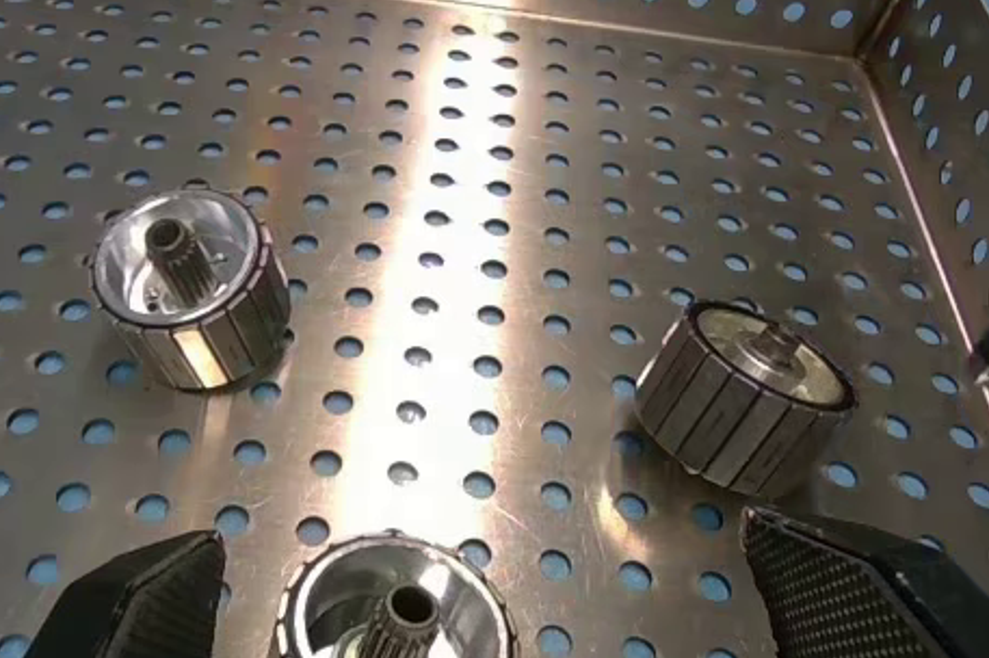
Is the metal roller at (741, 399) more than 8 centimetres in width? Answer in JSON. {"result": false}
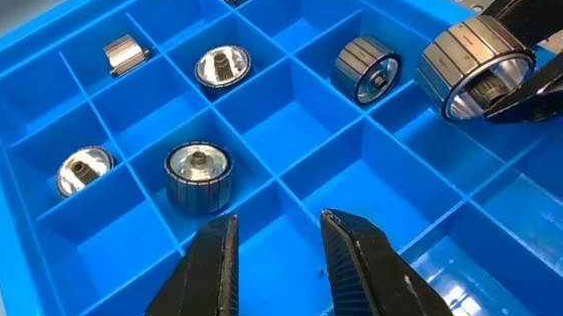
Is the shiny metal roller at (198, 167) more than 1.7 centimetres in width? Answer in JSON. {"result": true}
